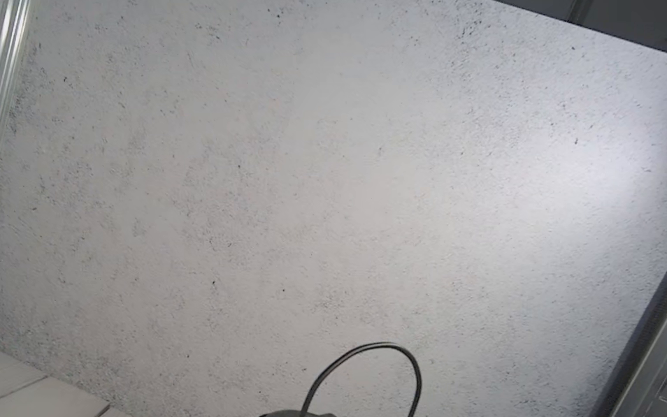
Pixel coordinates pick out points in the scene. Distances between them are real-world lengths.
[INFO] distance the spot at pixel 661,151 to the spot at pixel 32,318: 37.3 in.
[INFO] point-to-point distance the spot at pixel 82,109–the spot at pixel 521,279: 27.6 in.
[INFO] the spot at pixel 270,191 depth value: 28.7 in.
[INFO] the spot at pixel 661,151 camera range: 28.7 in.
